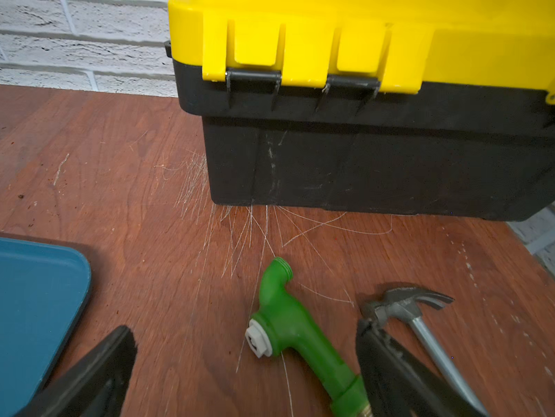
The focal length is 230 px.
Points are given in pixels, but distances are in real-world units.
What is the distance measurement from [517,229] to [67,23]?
2.046ft

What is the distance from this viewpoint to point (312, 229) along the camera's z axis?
0.732 feet

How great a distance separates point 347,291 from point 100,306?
0.18 metres

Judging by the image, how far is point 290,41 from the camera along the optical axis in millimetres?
116

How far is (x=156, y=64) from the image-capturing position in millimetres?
362

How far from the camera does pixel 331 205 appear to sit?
0.23 meters

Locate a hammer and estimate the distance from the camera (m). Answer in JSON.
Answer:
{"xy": [409, 303], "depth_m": 0.178}

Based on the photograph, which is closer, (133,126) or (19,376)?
(19,376)

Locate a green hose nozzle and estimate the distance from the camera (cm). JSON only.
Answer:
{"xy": [290, 325], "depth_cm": 14.4}

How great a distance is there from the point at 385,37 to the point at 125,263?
22.0 centimetres

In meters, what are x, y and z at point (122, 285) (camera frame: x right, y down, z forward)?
(-0.118, 0.054, 0.164)

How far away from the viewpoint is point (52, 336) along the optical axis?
0.444 feet

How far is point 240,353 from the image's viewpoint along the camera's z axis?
151 mm

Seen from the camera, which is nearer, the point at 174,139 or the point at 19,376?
the point at 19,376

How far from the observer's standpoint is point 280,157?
183 millimetres

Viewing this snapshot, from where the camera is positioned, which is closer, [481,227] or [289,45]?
[289,45]

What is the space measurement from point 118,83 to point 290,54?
40.0cm

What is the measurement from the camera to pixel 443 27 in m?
0.12

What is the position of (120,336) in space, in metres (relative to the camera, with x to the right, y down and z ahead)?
(-0.054, 0.041, 0.074)
